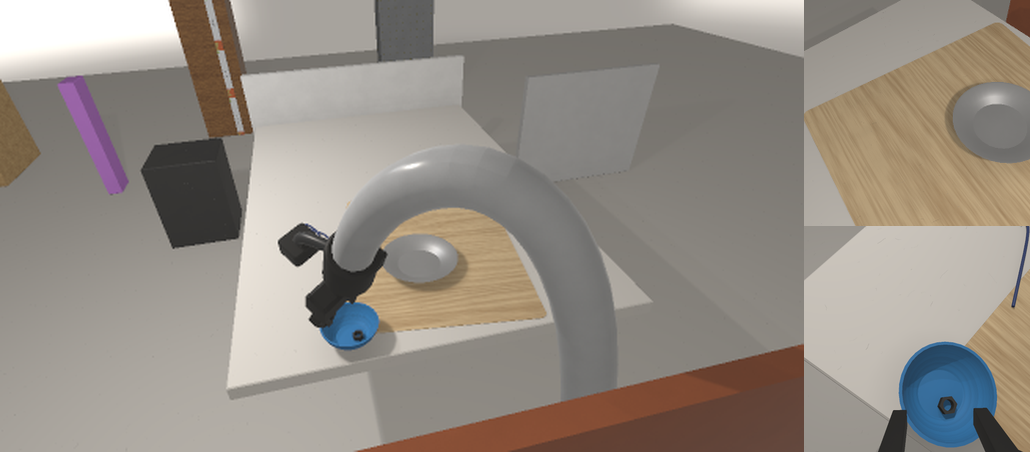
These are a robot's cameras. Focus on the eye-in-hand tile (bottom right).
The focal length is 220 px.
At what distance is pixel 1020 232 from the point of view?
0.331m

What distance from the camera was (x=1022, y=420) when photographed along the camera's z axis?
0.778ft

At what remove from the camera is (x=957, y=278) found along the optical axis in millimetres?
281

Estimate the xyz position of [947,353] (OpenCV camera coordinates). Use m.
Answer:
(0.031, 0.015, 0.224)

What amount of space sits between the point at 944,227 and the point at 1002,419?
0.257m

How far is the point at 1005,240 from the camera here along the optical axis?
32.0 cm

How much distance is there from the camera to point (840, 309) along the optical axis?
0.238 metres

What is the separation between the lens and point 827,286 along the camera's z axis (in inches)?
9.59

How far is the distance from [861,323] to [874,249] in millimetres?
100

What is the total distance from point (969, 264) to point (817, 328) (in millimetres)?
205

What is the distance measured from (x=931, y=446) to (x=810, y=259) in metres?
0.997

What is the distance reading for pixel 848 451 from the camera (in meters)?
0.763

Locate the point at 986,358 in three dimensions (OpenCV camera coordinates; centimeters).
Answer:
(8.1, 2.3, 25.2)

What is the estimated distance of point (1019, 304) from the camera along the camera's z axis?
28.6cm

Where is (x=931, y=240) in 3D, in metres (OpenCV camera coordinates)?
(0.020, -0.132, 0.293)

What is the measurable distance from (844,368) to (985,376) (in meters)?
0.141

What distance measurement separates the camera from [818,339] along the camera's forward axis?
0.224m
